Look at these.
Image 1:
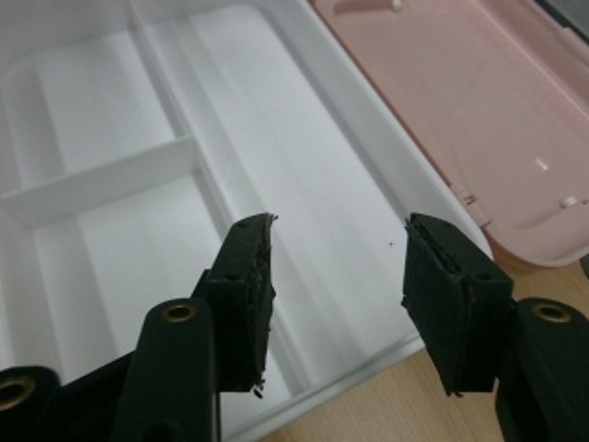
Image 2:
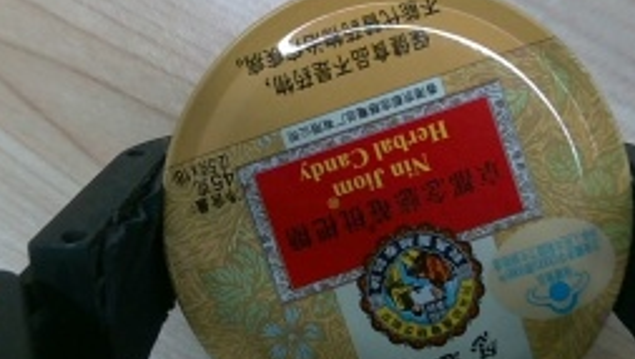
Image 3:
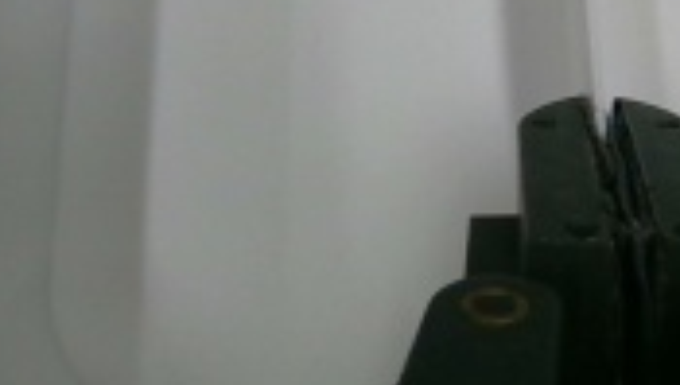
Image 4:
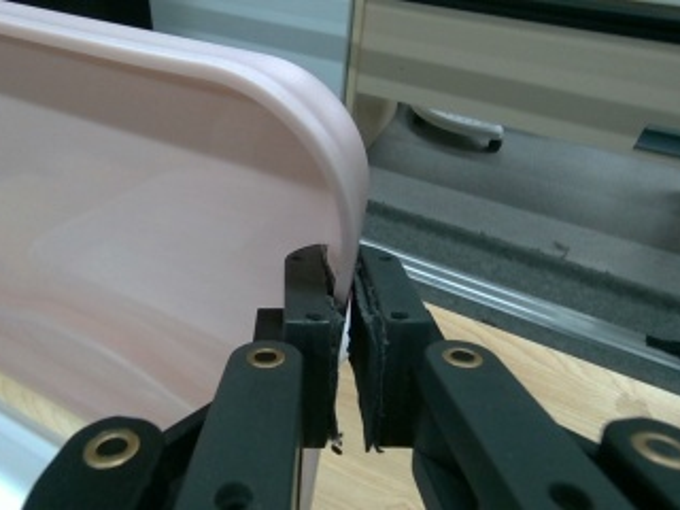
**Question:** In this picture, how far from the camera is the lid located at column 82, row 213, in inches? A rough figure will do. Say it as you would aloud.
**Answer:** seven inches

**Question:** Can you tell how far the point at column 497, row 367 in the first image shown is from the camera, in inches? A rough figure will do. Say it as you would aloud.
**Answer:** three inches

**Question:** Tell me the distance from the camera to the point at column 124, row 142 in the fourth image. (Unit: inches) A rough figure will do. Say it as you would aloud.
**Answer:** six inches

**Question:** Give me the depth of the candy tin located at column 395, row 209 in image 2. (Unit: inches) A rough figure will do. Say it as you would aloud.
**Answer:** three inches

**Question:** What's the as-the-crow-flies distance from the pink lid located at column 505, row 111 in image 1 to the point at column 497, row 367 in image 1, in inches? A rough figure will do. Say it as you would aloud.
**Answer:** eight inches

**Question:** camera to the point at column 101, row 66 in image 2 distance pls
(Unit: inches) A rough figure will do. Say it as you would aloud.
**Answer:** four inches

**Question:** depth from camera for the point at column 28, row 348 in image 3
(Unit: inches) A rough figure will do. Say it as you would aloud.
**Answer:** seven inches

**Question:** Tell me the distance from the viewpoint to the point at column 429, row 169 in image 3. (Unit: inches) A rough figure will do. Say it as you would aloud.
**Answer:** seven inches

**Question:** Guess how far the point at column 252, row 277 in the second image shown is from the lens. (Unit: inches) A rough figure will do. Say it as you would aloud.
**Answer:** three inches

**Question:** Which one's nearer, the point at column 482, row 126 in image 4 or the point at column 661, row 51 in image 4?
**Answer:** the point at column 661, row 51 in image 4

